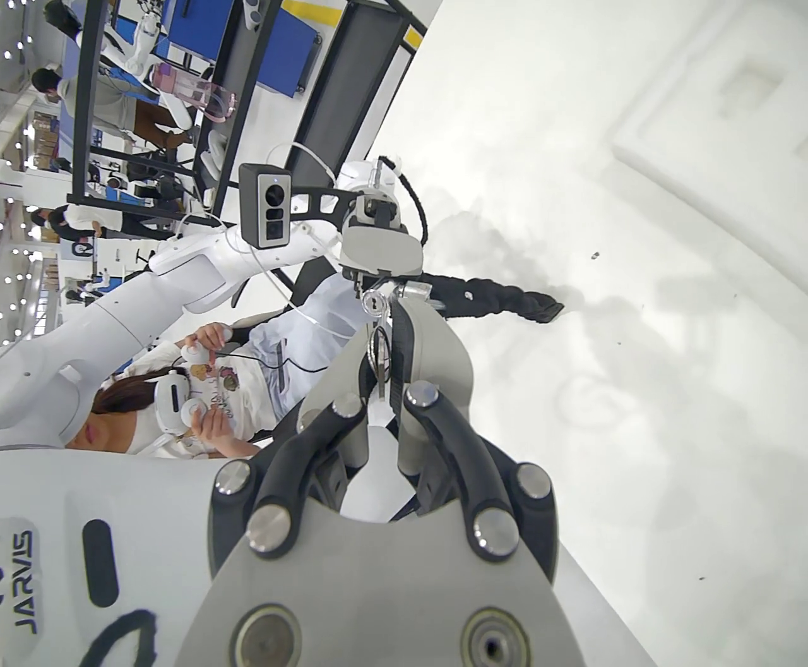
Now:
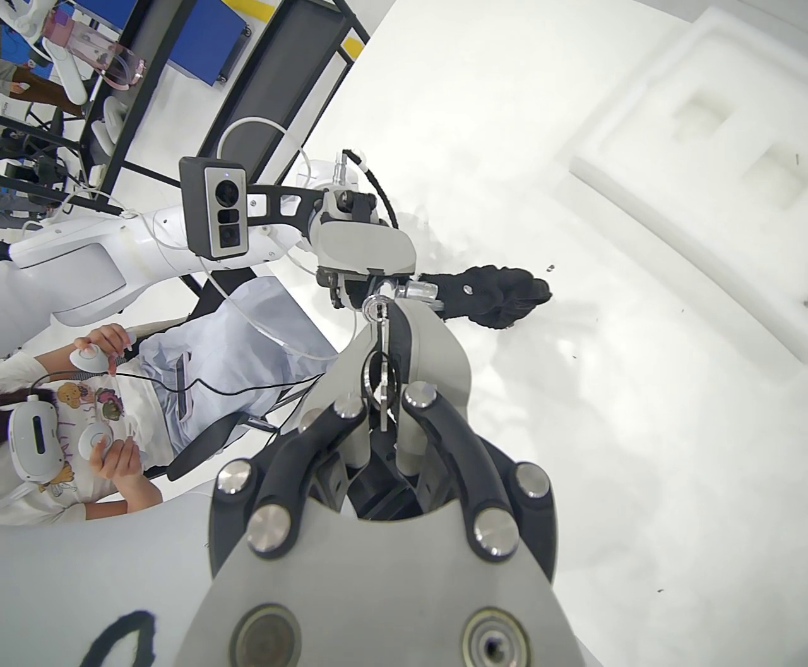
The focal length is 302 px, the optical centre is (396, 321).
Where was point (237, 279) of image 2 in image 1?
[319, 274]
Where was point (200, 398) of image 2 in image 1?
[294, 376]
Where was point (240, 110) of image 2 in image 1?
[318, 116]
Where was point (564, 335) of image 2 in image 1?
[608, 321]
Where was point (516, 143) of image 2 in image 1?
[559, 132]
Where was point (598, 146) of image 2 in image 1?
[638, 130]
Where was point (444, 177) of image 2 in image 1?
[490, 172]
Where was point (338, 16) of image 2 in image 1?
[395, 16]
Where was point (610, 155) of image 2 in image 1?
[651, 137]
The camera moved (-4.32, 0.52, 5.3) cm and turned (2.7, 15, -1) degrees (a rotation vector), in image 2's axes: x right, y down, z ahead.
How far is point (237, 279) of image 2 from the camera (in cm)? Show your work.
Same point in image 1: (319, 274)
Lens distortion: small
Corrected for the turn = (319, 274) rotated by (-2.7, -15, 1) degrees = (228, 282)
Shift in x = 228 - 237 = -9 px, too small to triangulate
Estimated depth ≈ 86.2 cm
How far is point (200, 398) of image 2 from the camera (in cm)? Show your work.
Same point in image 1: (294, 376)
Lens distortion: small
Corrected for the turn = (294, 376) rotated by (-2.7, -15, 1) degrees = (192, 397)
Shift in x = 192 - 200 = -8 px, too small to triangulate
Estimated depth ≈ 63.6 cm
